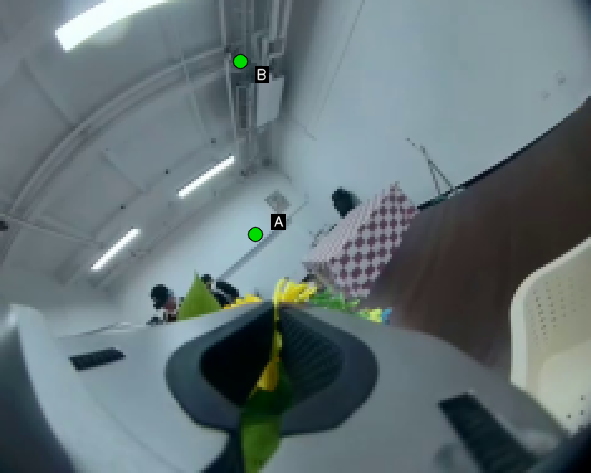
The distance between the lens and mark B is 1.48 m.
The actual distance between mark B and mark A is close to 3.26 m.
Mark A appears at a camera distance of 3.90 m.
